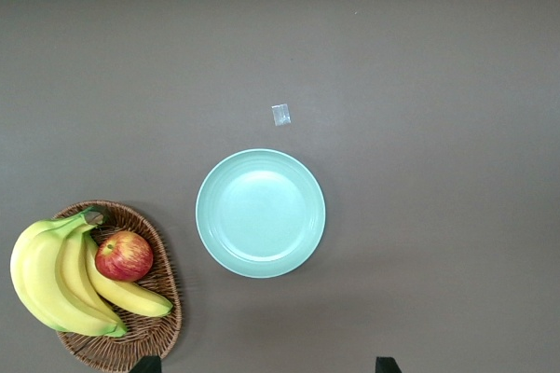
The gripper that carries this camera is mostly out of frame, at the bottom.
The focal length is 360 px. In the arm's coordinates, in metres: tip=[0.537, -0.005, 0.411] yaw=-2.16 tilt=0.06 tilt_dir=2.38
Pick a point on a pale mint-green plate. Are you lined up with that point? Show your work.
Pale mint-green plate: at (259, 200)
Where the gripper would land: (289, 228)
Gap right in the picture ≈ -0.046 m
Gap up in the picture ≈ 0.044 m
Picture right, in the arm's axes = (cos(yaw), sin(yaw)) = (cos(-2.16), sin(-2.16)) = (-0.556, -0.831)
Picture up, in the arm's axes = (-sin(yaw), cos(yaw)) = (0.831, -0.556)
Move = gap right * picture right + gap up * picture up = -0.046 * (-0.556, -0.831) + 0.044 * (0.831, -0.556) = (0.062, 0.014) m
Goal = tip + move = (0.537, -0.005) + (0.062, 0.014) = (0.599, 0.009) m
Length of the move = sqrt(0.062^2 + 0.014^2) = 0.064 m
Lined up (within 0.02 m)? 0.064 >= 0.02, so no
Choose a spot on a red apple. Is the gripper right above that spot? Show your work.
Red apple: at (125, 255)
Where the gripper would land: (289, 228)
Gap right in the picture ≈ -0.231 m
Gap up in the picture ≈ -0.026 m
Picture right, in the arm's axes = (cos(yaw), sin(yaw)) = (cos(-2.16), sin(-2.16)) = (-0.556, -0.831)
Picture up, in the arm's axes = (-sin(yaw), cos(yaw)) = (0.831, -0.556)
Move = gap right * picture right + gap up * picture up = -0.231 * (-0.556, -0.831) + (-0.026) * (0.831, -0.556) = (0.107, 0.206) m
Goal = tip + move = (0.537, -0.005) + (0.107, 0.206) = (0.644, 0.201) m
Length of the move = sqrt(0.107^2 + 0.206^2) = 0.232 m
Lined up (within 0.02 m)? 0.232 >= 0.02, so no
